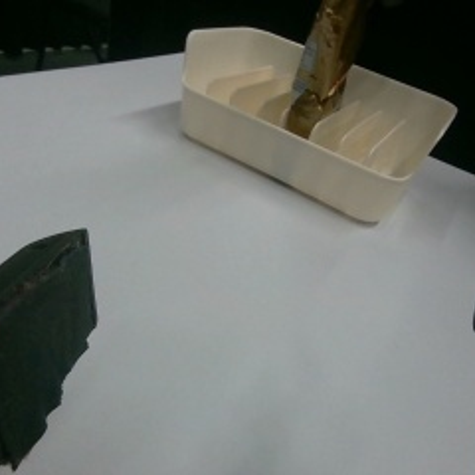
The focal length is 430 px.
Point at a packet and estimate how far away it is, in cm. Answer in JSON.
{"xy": [327, 60], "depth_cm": 34.3}
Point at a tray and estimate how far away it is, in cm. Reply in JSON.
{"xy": [321, 173], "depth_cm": 35.5}
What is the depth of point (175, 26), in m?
1.320
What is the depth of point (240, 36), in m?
0.453
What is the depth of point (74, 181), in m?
0.315
